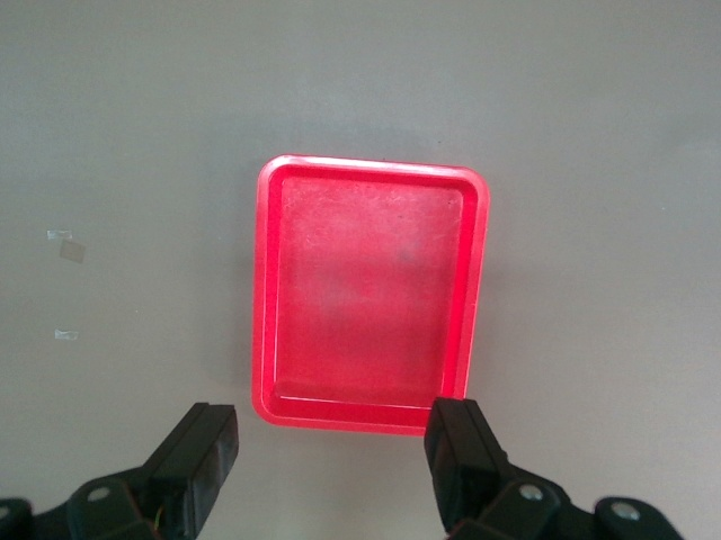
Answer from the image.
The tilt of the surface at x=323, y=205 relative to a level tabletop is 1°.
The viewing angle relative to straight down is 10°.
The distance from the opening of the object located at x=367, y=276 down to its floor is 3cm.
